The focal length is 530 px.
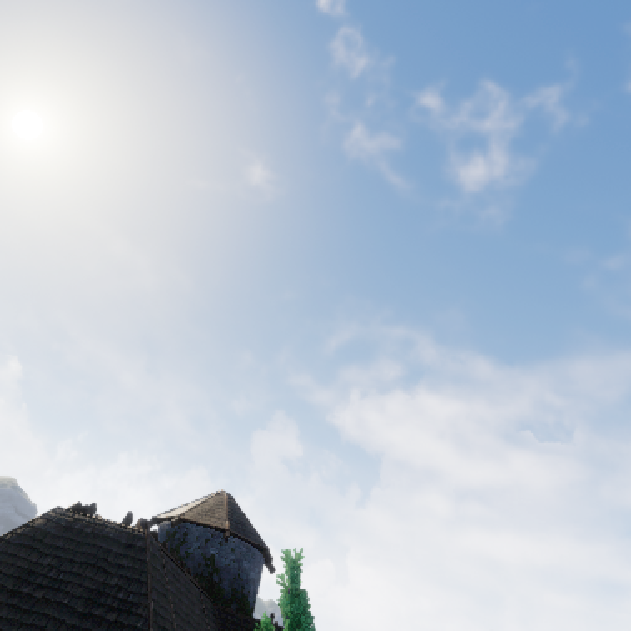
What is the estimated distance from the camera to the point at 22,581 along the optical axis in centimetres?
1379

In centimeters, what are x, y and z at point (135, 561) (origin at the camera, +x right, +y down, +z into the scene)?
(-494, 632, 1480)

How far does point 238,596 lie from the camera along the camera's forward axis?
2563cm

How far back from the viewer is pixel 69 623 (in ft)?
42.8

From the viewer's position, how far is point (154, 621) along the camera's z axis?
543 inches

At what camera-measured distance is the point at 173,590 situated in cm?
1706

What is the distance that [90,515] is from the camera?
16157mm

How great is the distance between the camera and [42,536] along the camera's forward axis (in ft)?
49.4

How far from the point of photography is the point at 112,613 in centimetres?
1342

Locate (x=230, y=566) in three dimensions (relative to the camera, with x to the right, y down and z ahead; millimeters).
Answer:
(-4178, 10914, 25735)

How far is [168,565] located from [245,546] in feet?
31.5

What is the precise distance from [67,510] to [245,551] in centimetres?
1221

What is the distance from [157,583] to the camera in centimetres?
1518

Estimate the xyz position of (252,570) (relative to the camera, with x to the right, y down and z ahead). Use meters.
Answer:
(-3.31, 11.37, 26.63)
